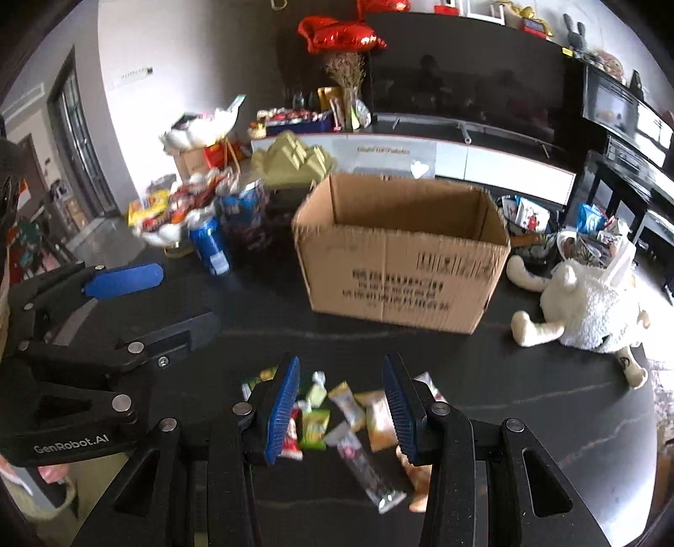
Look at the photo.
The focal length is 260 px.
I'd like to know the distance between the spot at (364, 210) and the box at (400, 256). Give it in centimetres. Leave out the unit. 16.3
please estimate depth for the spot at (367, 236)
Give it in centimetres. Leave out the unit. 25.7
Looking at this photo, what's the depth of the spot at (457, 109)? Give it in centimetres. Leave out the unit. 114.1
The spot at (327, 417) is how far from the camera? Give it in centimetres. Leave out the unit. 26.7
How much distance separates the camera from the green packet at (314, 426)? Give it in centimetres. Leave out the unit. 25.8
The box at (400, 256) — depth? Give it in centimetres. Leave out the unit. 26.4
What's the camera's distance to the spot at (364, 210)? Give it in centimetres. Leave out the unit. 39.6
